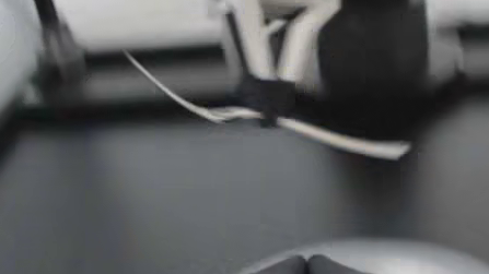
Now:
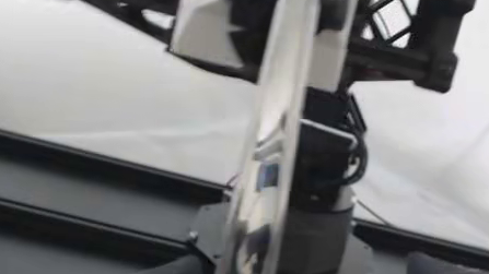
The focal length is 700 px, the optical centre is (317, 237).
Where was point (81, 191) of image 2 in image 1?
[184, 76]
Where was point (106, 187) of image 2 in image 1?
[204, 67]
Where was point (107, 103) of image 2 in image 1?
[182, 1]
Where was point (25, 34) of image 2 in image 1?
out of view
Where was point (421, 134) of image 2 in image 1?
out of view
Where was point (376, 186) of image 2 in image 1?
out of view
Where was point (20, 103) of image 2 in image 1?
[110, 25]
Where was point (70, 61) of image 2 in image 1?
out of view
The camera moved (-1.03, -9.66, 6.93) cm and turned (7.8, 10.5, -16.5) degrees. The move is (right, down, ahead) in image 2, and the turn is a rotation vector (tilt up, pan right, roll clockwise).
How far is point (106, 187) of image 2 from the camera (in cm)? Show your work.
Match in image 1: (204, 67)
Lens distortion: small
Without the rotation = (204, 67) rotated by (-7.8, -10.5, 16.5) degrees = (115, 116)
Shift in y = 116 - 187 = -71 px
Pixels from centre = 116 - 237 = -121 px
Depth = (focal length · move down - pixels from centre · move ahead) / shift = (700 · (-9.66) - (-121) · 6.93) / (-71) = (-6762 - (-838.53)) / (-71) = -5923.47 / (-71) = 83.4 cm
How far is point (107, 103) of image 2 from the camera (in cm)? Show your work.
Match in image 1: (182, 1)
Lens distortion: small
Without the rotation = (182, 1) rotated by (-7.8, -10.5, 16.5) degrees = (114, 48)
Shift in y = 48 - 103 = -55 px
Pixels from centre = 48 - 237 = -189 px
Depth = (focal length · move down - pixels from centre · move ahead) / shift = (700 · (-9.66) - (-189) · 6.93) / (-55) = (-6762 - (-1309.77)) / (-55) = -5452.23 / (-55) = 99.1 cm
